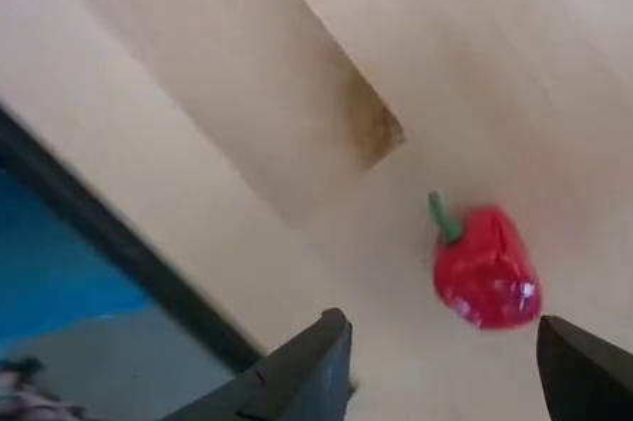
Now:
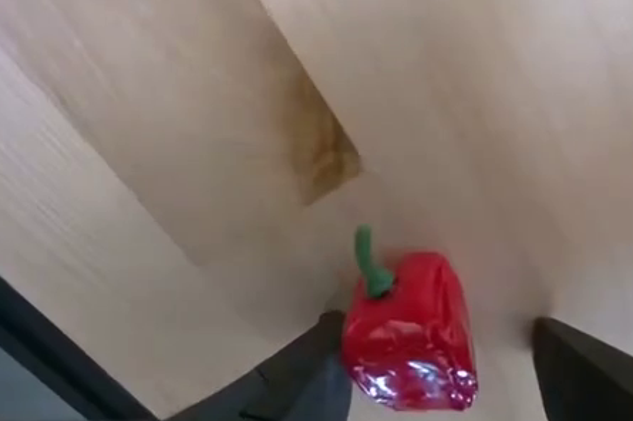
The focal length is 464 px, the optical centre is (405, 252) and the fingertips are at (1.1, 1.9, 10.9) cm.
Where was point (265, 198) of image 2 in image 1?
[334, 168]
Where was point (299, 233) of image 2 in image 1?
[364, 192]
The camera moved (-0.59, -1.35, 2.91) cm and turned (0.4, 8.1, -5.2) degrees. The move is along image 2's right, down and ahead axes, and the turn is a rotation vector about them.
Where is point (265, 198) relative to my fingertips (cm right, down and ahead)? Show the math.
In image 1: (334, 168)
Lens distortion: small
Corrected for the turn = (334, 168) rotated by (-0.4, -8.1, 5.2) degrees = (273, 159)
Disparity in y = 159 − 198 = -39 px
Pixels from centre = 159 − 252 = -93 px
Depth = (focal length × move down − pixels from centre × move ahead) ÷ disparity = (464 × (-1.35) − (-93) × 2.91) ÷ (-39) = (-626.4 − (-270.63)) ÷ (-39) = -355.77 ÷ (-39) = 9.1 cm
Right of the camera = (x − centre x) × depth ÷ focal length = (265 − 405) × 9.1 ÷ 464 = -2.7 cm
Down from the camera = (y − centre y) × depth ÷ focal length = (198 − 252) × 9.1 ÷ 464 = -1.1 cm
Offset = (right, down, depth) − fingertips = (-2.7, -1.1, 9.1) − (1.1, 1.9, 10.9) = (-3.8, -3.0, -1.8) cm
Between the fingers? no
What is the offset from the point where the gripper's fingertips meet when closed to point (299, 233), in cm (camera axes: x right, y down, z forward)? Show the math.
In image 1: (364, 192)
Lens distortion: small
Corrected for the turn = (364, 192) rotated by (-0.4, -8.1, 5.2) degrees = (302, 187)
Disparity in y = 187 − 233 = -46 px
Pixels from centre = 187 − 252 = -65 px
Depth = (focal length × move down − pixels from centre × move ahead) ÷ disparity = (464 × (-1.35) − (-65) × 2.91) ÷ (-46) = (-626.4 − (-189.15)) ÷ (-46) = -437.25 ÷ (-46) = 9.5 cm
Right of the camera = (x − centre x) × depth ÷ focal length = (299 − 405) × 9.5 ÷ 464 = -2.2 cm
Down from the camera = (y − centre y) × depth ÷ focal length = (233 − 252) × 9.5 ÷ 464 = -0.4 cm
Offset = (right, down, depth) − fingertips = (-2.2, -0.4, 9.5) − (1.1, 1.9, 10.9) = (-3.3, -2.3, -1.4) cm
Between the fingers? no
